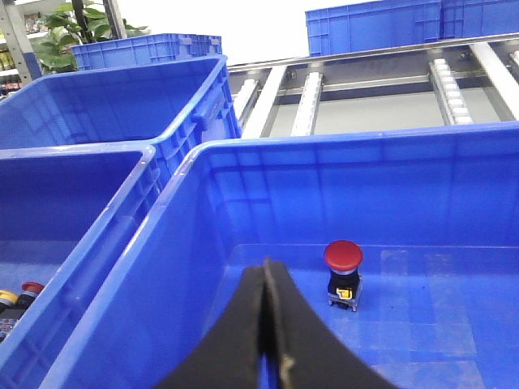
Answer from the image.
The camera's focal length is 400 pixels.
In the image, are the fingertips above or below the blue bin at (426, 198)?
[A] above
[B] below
[B]
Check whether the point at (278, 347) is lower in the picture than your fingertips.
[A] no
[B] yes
[B]
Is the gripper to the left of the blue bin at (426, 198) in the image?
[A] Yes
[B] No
[A]
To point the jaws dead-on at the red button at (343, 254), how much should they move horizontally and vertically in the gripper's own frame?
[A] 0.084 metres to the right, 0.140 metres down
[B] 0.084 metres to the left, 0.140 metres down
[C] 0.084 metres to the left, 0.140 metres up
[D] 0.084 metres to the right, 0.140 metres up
[A]
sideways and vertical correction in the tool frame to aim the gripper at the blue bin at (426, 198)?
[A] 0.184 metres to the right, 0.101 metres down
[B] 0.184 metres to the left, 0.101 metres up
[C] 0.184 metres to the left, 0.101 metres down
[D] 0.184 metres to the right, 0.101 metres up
[A]
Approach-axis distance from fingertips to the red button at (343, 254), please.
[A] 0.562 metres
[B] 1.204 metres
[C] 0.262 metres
[C]
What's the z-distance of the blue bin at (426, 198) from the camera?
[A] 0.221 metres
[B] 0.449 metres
[B]
